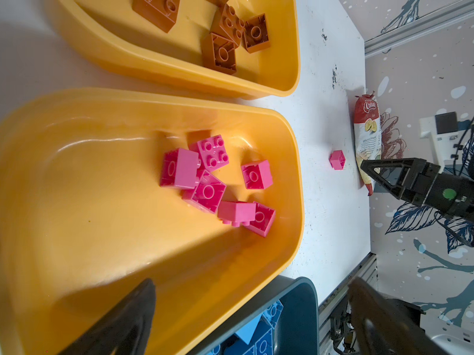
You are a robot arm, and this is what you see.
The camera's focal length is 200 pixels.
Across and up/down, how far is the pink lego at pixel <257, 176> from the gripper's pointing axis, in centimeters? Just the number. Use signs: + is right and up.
(0.8, -2.9)
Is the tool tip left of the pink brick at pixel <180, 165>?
No.
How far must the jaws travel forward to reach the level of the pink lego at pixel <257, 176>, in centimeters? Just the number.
16.1
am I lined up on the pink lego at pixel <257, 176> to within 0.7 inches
No.
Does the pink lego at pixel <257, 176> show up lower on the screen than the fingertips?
No.
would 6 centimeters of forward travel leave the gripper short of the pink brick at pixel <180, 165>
Yes.
